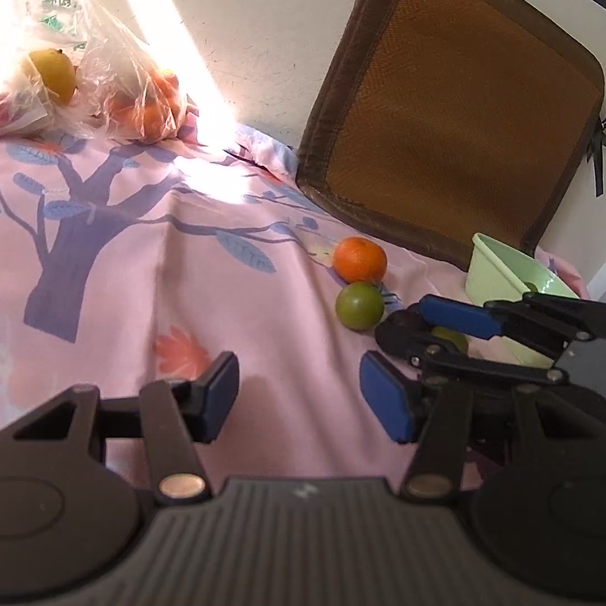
(1) The green tomato located at (359,302) width, in millimeters? No need to be exact.
Solution: 28 millimetres
(2) Range to the green tomato located at (359,302), in millimeters? No need to be exact.
Solution: Estimated at 234 millimetres.
(3) Work out how far the brown woven cushion is from the camera's viewpoint. Use millimeters. No need to be exact.
Solution: The depth is 442 millimetres.
(4) Next, the distance between the green tomato located at (359,302) and the brown woven cushion located at (452,119). Use millimeters. No need to be exact.
Solution: Just about 312 millimetres.
